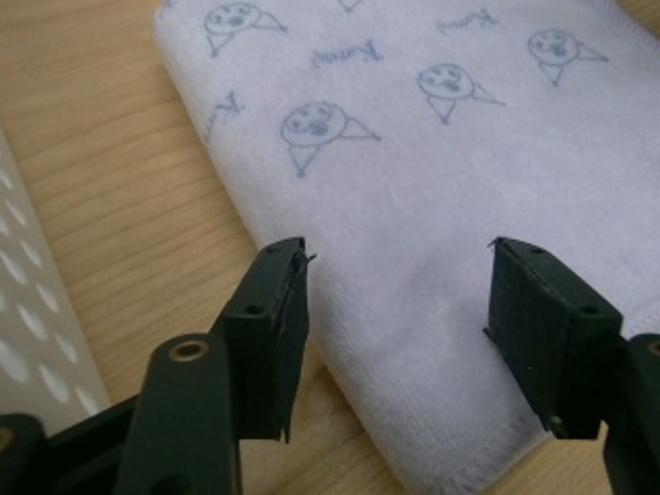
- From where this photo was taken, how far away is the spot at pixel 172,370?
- Around 2.5 inches.
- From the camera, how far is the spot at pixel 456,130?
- Around 5.5 inches.
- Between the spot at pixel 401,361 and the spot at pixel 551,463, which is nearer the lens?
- The spot at pixel 401,361.
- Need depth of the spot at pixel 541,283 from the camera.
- Around 2.9 inches.
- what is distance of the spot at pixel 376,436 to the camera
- Around 4.0 inches.
